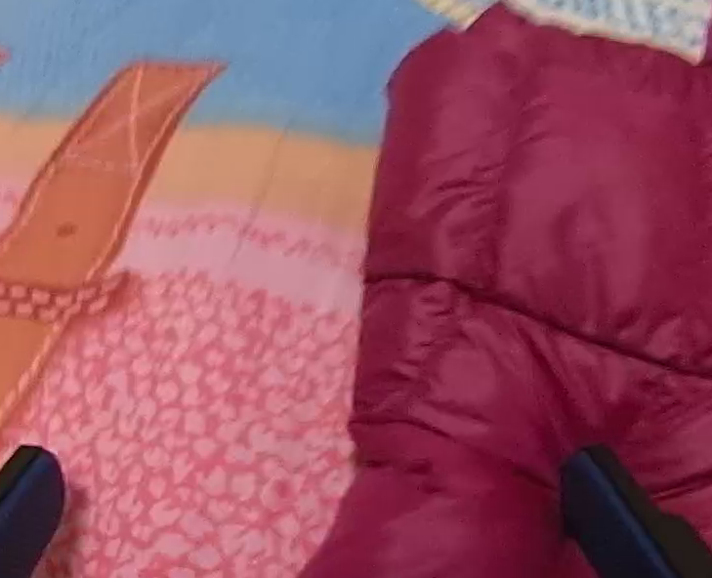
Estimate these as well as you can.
What distance separates point [126, 101] from the camera? Give it in cm. Just the number. -> 21.7
What distance separates point [35, 403] from the camera? Give it in cm. Just the number. -> 12.8
For point [471, 87] and point [572, 376], which is farther from the camera? -> point [471, 87]
what depth is point [36, 268] at
Give it in cm. Just the number. -> 15.7
does point [555, 267] sit further than 6 cm away from the lens
(yes/no) -> Yes.
